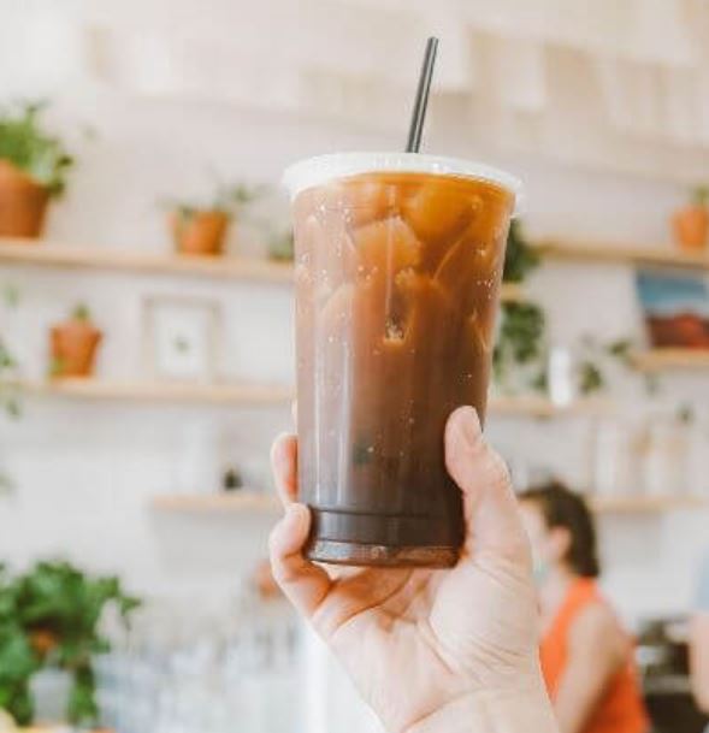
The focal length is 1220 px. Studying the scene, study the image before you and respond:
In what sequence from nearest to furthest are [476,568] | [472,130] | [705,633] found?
[476,568] < [705,633] < [472,130]

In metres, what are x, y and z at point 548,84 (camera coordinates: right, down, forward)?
(0.76, -1.10, 4.79)

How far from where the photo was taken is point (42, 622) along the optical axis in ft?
11.0

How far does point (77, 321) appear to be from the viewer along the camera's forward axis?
161 inches

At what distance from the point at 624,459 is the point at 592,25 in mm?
1985

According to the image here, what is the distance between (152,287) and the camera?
14.4ft

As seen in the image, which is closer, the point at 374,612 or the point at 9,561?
the point at 374,612

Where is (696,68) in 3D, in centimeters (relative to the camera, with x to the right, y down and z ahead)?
(110, -96, 395)

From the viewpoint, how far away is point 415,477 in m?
1.09

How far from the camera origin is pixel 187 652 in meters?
3.50

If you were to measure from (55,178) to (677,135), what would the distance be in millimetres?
2284

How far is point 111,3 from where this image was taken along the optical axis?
13.6 ft

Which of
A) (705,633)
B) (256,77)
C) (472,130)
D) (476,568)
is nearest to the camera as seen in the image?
(476,568)

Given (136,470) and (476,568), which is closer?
(476,568)

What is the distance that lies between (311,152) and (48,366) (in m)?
1.31

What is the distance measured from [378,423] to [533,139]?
3751 mm

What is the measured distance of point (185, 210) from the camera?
4.25m

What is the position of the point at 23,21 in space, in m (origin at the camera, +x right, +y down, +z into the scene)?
(-1.15, -1.20, 4.25)

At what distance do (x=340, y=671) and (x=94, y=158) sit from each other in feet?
7.18

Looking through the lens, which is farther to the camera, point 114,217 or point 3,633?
point 114,217

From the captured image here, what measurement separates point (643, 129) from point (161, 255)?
1.85 m

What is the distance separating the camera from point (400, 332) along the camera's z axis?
108 cm

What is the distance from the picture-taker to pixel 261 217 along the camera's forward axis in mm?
4543
